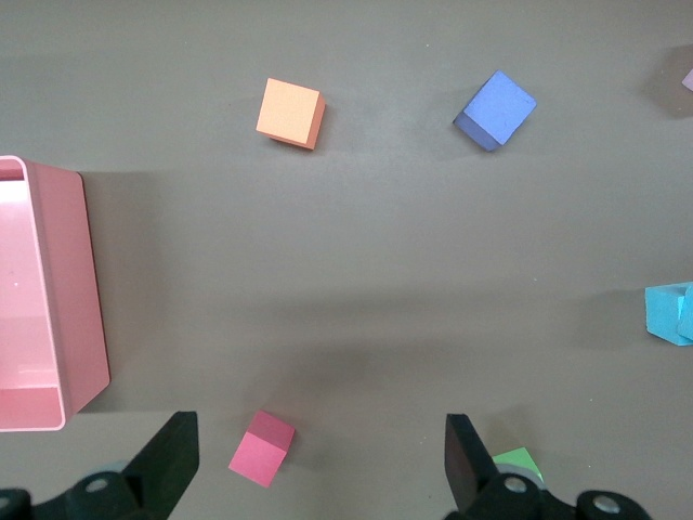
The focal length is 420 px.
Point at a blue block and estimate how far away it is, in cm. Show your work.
Pixel: (501, 105)
Edge pixels: (475, 95), (515, 129)
Size in pixels = sqrt((515 - 475)^2 + (129 - 95)^2) = 52 px
True size ≈ 5.7 cm
Distance from the camera = focal length * true size / size in pixels = 420 * 5.7 / 52 = 46.0 cm
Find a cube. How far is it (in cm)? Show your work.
Pixel: (292, 108)
Edge pixels: (283, 141), (298, 85)
Size in pixels = sqrt((298 - 283)^2 + (141 - 85)^2) = 58 px
True size ≈ 6.3 cm
Distance from the camera = focal length * true size / size in pixels = 420 * 6.3 / 58 = 45.6 cm
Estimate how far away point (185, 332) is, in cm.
58.2
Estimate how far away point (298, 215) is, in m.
0.550
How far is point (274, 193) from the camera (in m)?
0.548
